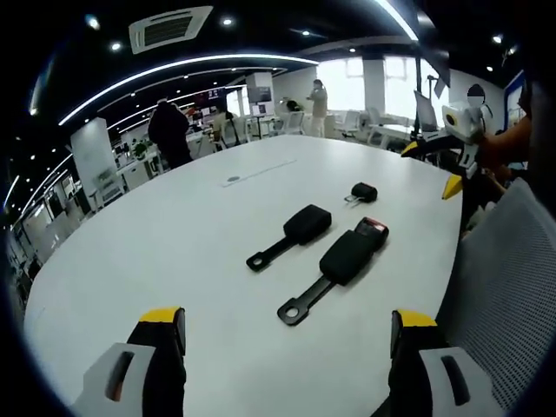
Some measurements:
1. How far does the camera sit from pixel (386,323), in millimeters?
170 millimeters
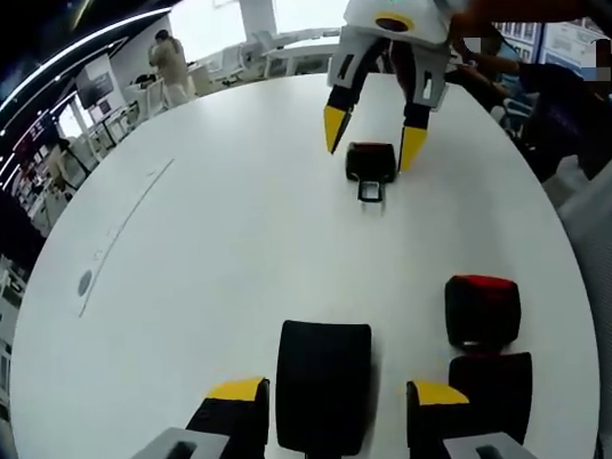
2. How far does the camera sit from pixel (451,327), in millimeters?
123 millimeters
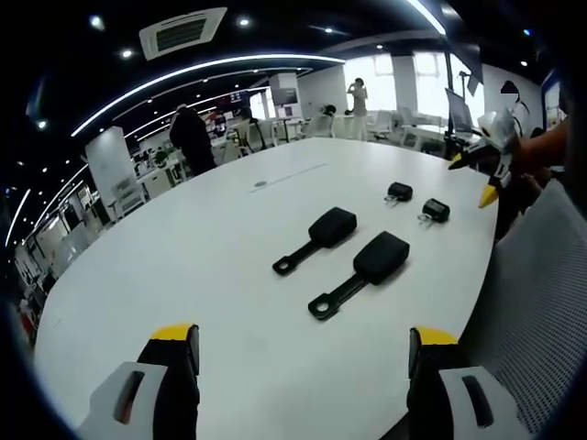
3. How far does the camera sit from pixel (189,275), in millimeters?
296 millimeters
